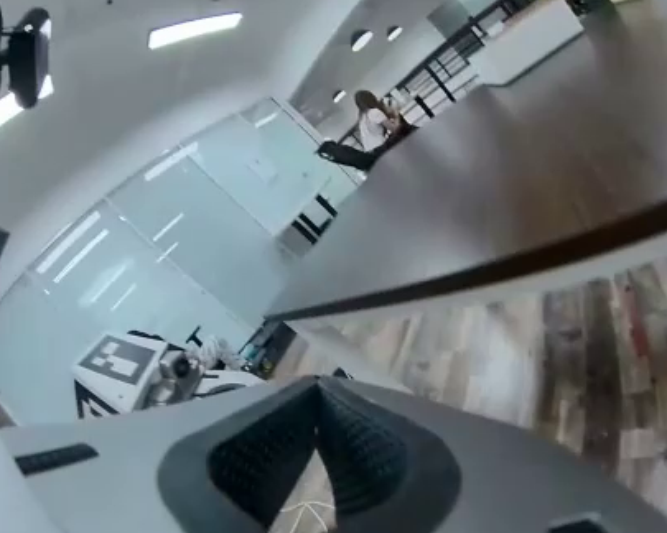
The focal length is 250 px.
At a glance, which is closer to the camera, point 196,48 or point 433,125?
point 433,125

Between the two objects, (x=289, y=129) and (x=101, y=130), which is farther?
(x=289, y=129)

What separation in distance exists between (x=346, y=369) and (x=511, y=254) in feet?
1.668

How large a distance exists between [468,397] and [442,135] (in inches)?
34.21

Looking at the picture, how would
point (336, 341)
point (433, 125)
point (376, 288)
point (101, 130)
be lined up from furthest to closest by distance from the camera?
1. point (101, 130)
2. point (433, 125)
3. point (336, 341)
4. point (376, 288)

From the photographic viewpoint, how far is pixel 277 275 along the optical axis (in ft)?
9.959

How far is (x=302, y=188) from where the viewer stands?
3644mm

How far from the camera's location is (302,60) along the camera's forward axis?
321.3 cm

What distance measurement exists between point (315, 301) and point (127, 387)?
26.7cm

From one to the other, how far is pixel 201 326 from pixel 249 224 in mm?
1349

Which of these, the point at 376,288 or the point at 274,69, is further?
the point at 274,69

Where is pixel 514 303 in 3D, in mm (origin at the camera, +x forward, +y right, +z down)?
(929, 760, 158)

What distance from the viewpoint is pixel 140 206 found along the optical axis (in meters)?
2.236

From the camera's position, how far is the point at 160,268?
2255 mm

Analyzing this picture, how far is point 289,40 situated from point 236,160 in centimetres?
215.9

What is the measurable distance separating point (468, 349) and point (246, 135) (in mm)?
3702

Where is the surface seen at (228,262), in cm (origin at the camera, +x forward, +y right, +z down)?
(270.8, -120.5, -4.2)

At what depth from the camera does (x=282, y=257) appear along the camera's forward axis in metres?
3.145

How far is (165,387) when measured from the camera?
0.591 feet

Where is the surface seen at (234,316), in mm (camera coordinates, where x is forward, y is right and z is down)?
(2605, -1085, 563)

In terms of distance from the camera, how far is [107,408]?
0.133 m

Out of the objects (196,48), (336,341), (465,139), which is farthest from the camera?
(196,48)

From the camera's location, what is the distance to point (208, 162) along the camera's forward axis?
2817 millimetres
